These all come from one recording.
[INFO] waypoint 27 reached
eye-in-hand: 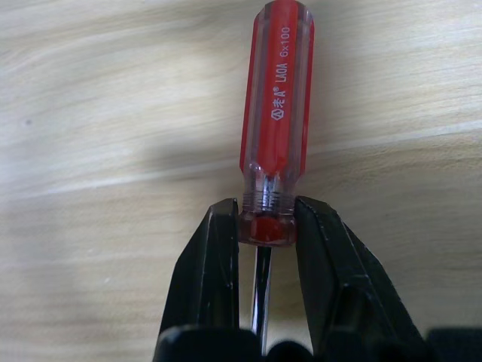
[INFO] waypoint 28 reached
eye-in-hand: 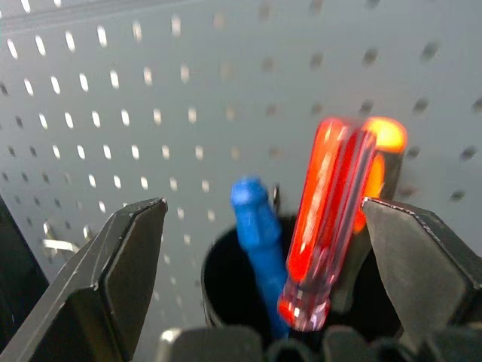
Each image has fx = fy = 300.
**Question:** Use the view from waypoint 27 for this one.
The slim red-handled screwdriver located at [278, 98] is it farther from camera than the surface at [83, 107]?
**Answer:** No

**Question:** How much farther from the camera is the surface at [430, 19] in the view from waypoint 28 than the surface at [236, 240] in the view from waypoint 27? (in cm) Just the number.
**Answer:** 5.4

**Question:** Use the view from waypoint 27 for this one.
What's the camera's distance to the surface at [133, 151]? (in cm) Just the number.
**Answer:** 12.7

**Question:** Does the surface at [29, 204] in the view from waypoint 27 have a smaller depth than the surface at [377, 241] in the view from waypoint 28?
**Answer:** No

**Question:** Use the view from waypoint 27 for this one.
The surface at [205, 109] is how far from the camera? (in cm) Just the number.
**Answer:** 12.5

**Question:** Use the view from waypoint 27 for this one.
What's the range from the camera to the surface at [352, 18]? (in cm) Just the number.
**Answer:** 11.8

